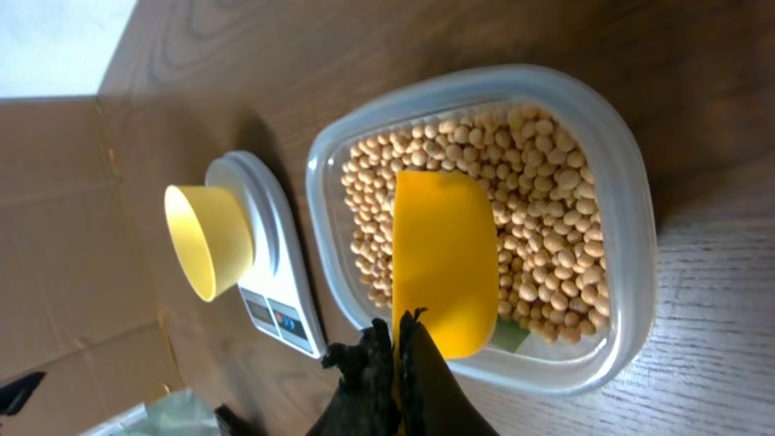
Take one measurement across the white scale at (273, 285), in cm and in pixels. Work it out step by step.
True size ≈ 22.5 cm
Edges: (233, 151), (297, 350)
Size in pixels = √((297 − 233)² + (350 − 151)²) = 209 px
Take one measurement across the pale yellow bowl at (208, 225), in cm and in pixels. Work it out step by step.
True size ≈ 10.1 cm
Edges: (196, 186), (227, 288)
Size in pixels = √((227 − 196)² + (288 − 186)²) = 107 px
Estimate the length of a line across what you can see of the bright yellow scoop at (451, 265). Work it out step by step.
True size ≈ 3.3 cm
Edges: (394, 264), (497, 266)
Size in pixels = √((497 − 394)² + (266 − 264)²) = 103 px
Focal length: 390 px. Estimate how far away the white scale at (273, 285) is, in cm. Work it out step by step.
Distance = focal length × true size / size in pixels = 390 × 22.5 / 209 = 42.0 cm
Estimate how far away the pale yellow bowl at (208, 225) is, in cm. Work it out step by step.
Distance = focal length × true size / size in pixels = 390 × 10.1 / 107 = 36.8 cm
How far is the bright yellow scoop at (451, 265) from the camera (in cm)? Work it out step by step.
Distance = focal length × true size / size in pixels = 390 × 3.3 / 103 = 12.5 cm
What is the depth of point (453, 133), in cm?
17.0
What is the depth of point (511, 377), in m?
0.149
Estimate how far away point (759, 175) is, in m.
0.139
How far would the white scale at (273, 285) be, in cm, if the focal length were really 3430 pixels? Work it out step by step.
Distance = focal length × true size / size in pixels = 3430 × 22.5 / 209 = 369.3 cm
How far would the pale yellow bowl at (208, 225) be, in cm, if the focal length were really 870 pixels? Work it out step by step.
Distance = focal length × true size / size in pixels = 870 × 10.1 / 107 = 82.1 cm
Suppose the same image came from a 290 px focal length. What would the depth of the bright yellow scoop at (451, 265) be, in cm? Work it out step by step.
Distance = focal length × true size / size in pixels = 290 × 3.3 / 103 = 9.3 cm
